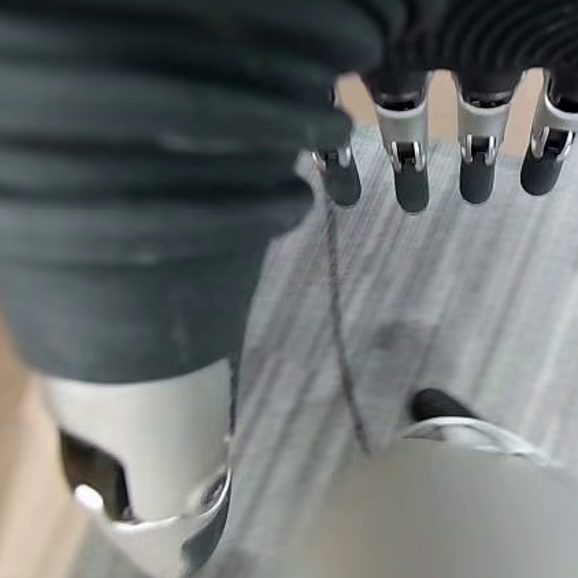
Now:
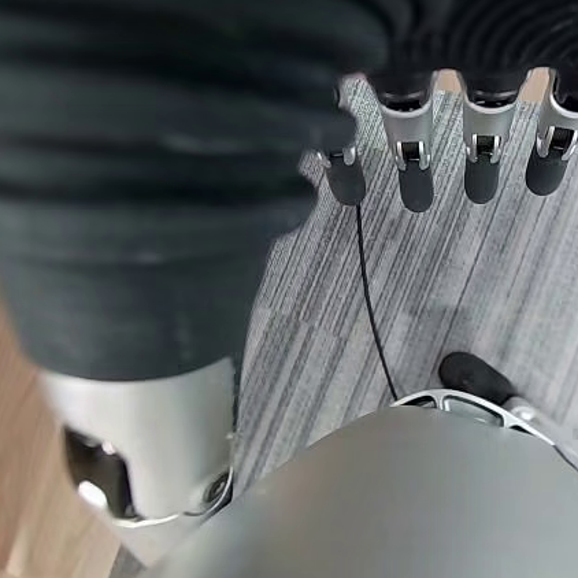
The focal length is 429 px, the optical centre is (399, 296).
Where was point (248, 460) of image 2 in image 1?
hidden
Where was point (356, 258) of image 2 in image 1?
[329, 291]
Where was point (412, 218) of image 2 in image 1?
[389, 254]
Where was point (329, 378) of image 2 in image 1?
[297, 413]
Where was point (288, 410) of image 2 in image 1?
[251, 446]
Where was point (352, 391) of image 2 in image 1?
[321, 427]
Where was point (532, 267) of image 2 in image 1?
[504, 307]
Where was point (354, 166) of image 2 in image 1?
on the gripper
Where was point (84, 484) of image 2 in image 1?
on the gripper
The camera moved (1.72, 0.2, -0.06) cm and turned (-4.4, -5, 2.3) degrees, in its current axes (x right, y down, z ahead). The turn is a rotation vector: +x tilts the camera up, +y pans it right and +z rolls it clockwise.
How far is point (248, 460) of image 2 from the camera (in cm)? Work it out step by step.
Match in image 1: hidden, so can't triangulate
Depth ≈ 60.3 cm
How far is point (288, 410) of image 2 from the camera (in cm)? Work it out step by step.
Match in image 1: (251, 446)
Lens distortion: small
With the camera's turn undone = (251, 446) rotated by (4.4, 5, -2.3) degrees = (300, 411)
Shift in x = 300 − 288 = 12 px
Pixels from centre = 300 − 399 = -99 px
Depth = (focal length × move right − pixels from centre × move ahead) / shift = (429 × 1.72 − (-99) × (-0.06)) / 12 = (737.88 − 5.94) / 12 = 731.94 / 12 = 61.0 cm
